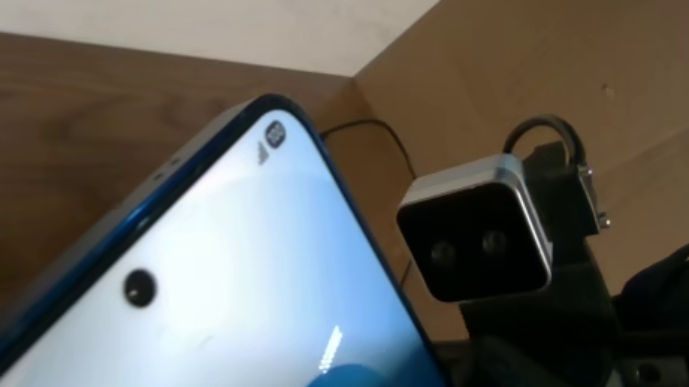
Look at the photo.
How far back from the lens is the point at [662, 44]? approximately 76.4 centimeters
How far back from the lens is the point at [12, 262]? approximately 32.0 centimeters
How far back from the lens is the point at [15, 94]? approximately 38.7 centimeters
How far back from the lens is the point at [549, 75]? approximately 84.4 centimeters
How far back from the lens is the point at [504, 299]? approximately 16.8 centimeters
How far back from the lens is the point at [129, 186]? approximately 43.1 centimeters
